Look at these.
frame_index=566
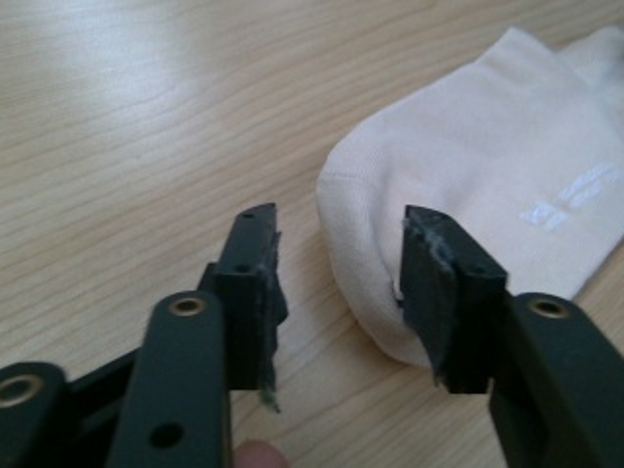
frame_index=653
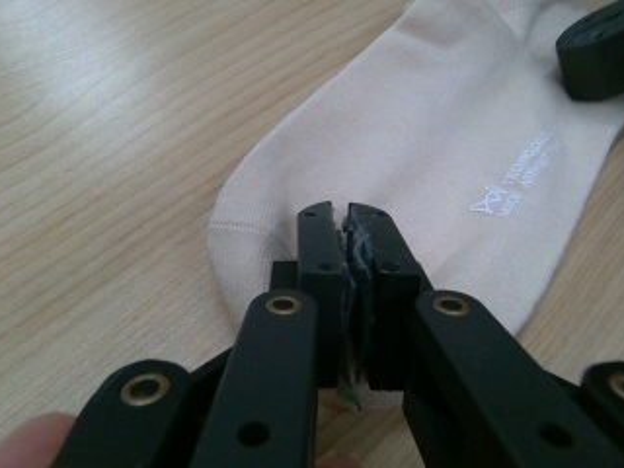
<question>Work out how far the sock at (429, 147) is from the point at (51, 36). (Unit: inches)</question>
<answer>5.9</answer>
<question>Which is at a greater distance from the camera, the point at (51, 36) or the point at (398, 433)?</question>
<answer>point at (51, 36)</answer>
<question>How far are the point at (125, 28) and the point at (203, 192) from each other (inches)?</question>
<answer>3.5</answer>
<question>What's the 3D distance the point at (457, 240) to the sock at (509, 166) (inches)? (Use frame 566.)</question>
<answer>3.5</answer>
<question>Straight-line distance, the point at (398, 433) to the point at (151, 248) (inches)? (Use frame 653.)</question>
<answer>3.1</answer>
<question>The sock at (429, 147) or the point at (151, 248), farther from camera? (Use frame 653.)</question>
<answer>sock at (429, 147)</answer>
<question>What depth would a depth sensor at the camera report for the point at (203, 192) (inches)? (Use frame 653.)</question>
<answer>5.0</answer>
